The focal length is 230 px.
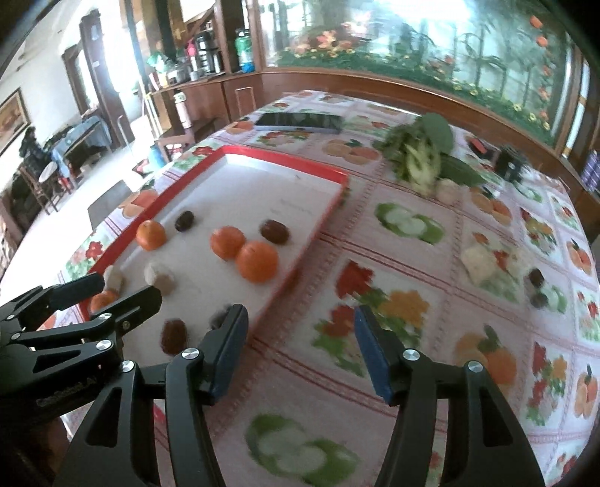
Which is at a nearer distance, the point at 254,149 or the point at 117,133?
the point at 254,149

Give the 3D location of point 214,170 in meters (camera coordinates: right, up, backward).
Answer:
(-0.124, 0.118, -0.312)

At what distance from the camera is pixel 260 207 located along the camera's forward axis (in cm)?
25.9

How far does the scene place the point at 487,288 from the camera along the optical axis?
0.586 ft

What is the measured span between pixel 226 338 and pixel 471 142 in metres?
0.539

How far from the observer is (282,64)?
1.016 meters

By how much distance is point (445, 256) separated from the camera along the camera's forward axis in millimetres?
206

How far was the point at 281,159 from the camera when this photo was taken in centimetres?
28.6

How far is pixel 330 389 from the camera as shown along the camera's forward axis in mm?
146

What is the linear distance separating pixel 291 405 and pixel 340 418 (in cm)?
3.7

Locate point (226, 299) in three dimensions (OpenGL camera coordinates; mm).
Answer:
(-63, -43, -193)

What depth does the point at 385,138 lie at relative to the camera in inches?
14.24

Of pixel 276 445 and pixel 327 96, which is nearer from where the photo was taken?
pixel 276 445

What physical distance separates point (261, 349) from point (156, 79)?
6.723 feet

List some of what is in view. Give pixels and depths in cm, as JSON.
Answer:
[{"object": "red-rimmed tray", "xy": [300, 209], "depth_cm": 25.4}, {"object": "flowered tablecloth", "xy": [394, 311], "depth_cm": 17.9}, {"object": "phone", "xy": [300, 122], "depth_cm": 38.9}]

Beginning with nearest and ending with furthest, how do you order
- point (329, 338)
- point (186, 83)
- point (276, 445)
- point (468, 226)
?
1. point (276, 445)
2. point (329, 338)
3. point (468, 226)
4. point (186, 83)

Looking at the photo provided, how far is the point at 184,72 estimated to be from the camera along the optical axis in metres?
1.116

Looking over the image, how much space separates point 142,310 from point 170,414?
81mm
